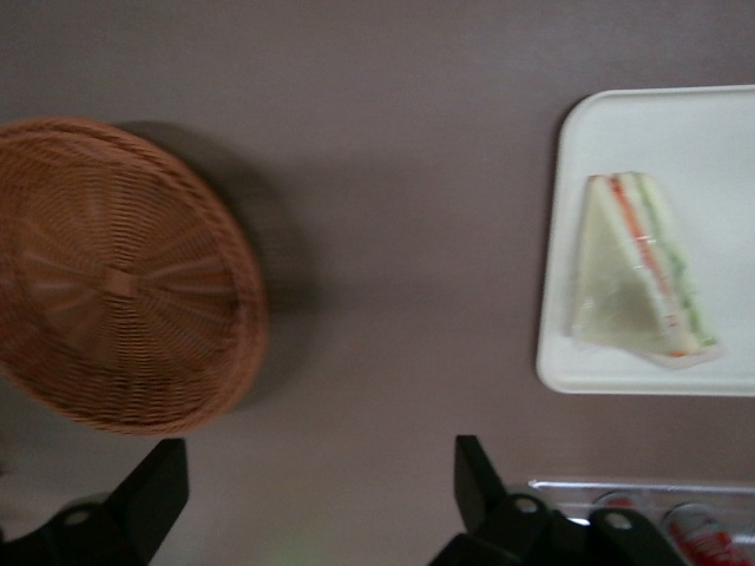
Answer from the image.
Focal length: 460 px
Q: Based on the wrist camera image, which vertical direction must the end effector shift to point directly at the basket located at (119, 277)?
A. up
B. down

A. up

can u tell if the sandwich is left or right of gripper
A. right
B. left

A. right

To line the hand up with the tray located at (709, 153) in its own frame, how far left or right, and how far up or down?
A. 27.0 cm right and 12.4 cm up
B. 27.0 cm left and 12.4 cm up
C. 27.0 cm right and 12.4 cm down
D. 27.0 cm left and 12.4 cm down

A. 27.0 cm right and 12.4 cm up

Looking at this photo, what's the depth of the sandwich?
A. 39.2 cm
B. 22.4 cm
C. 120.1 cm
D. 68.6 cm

A. 39.2 cm

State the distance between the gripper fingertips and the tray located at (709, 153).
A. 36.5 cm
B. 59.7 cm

A. 36.5 cm

